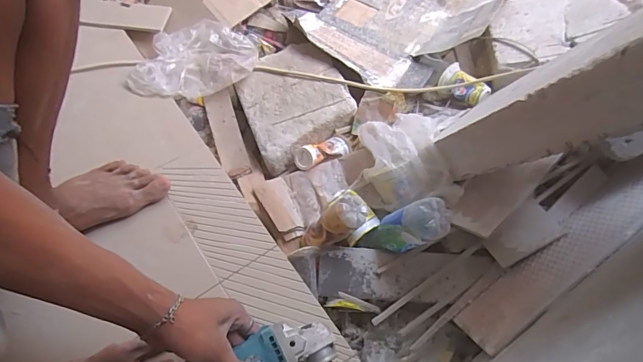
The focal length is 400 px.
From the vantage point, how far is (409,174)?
0.637m

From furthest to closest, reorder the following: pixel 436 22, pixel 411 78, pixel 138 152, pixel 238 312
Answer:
1. pixel 436 22
2. pixel 411 78
3. pixel 138 152
4. pixel 238 312

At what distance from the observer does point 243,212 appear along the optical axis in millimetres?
649

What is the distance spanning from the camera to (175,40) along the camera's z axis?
817 millimetres

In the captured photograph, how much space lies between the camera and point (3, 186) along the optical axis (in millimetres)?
362

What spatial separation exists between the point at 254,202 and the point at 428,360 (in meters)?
0.371

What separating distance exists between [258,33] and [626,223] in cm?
75.3

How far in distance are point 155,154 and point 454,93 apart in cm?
58.0

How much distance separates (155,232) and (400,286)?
390 millimetres

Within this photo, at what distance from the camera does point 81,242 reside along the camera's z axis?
1.296 feet

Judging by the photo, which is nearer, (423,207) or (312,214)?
(423,207)

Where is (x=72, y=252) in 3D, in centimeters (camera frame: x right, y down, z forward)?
(-24.0, 6.9, 38.6)

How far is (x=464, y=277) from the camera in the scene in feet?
1.995

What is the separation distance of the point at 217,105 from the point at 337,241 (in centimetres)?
36.8

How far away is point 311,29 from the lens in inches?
34.07

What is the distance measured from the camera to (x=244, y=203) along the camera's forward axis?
661mm

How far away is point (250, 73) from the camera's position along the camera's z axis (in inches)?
31.60

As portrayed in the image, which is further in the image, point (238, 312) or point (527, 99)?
point (238, 312)

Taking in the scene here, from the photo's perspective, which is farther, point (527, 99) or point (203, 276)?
point (203, 276)

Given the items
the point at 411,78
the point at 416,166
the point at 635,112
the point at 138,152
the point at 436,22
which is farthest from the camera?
the point at 436,22

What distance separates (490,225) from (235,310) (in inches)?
14.80

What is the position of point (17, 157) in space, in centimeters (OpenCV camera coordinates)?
(-33.3, -2.6, 43.9)

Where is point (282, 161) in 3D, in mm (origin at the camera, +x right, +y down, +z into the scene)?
(-72, -37, 736)
